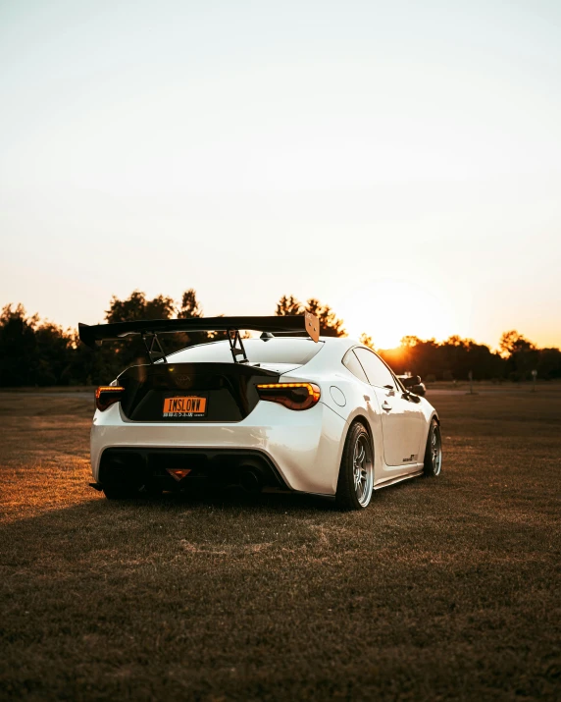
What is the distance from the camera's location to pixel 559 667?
307 centimetres

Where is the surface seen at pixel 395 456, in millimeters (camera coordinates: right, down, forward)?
(1133, 1031, 8141)

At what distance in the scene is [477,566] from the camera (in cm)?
477

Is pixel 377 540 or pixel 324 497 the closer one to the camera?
pixel 377 540

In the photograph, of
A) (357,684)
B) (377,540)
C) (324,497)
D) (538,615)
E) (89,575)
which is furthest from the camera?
(324,497)

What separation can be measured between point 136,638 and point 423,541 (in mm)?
2587

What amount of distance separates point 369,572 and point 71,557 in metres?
1.82

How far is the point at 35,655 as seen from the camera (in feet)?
10.6

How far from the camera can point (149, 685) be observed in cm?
290

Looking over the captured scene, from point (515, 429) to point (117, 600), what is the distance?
1615 centimetres

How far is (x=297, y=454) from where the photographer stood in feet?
20.3

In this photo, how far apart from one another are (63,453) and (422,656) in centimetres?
1044

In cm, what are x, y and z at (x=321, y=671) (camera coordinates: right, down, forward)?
(15, 117, 303)

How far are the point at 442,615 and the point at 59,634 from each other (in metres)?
1.69

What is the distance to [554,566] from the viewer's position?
4801 mm

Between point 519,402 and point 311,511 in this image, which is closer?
point 311,511

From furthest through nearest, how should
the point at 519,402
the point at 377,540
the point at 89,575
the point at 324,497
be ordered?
the point at 519,402, the point at 324,497, the point at 377,540, the point at 89,575

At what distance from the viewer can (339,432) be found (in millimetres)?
6508

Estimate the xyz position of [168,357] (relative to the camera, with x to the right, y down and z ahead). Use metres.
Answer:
(-1.00, 0.06, 7.38)

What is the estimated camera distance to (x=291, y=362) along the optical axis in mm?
6793

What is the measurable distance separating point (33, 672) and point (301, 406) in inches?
138

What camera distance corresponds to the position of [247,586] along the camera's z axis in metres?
4.29
